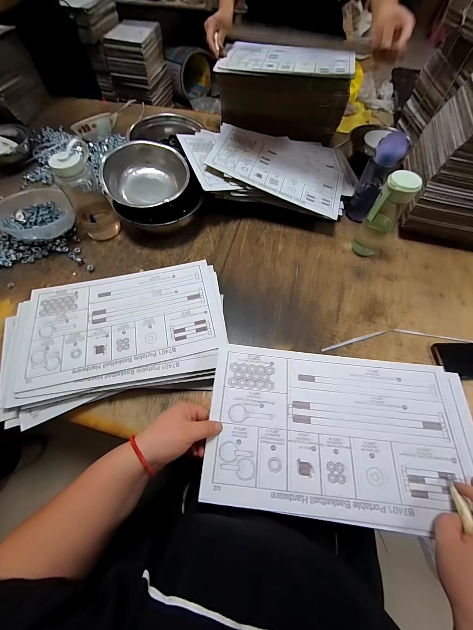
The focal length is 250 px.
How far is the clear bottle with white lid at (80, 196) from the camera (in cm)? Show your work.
Opposite edges: (68, 144), (109, 240)
Physical size: about 25.7 cm
Size in the image = sqrt((109 - 68)^2 + (240 - 144)^2) = 104 px
Distance from the camera = focal length * physical size / size in the image = 250 * 25.7 / 104 = 61.8 cm
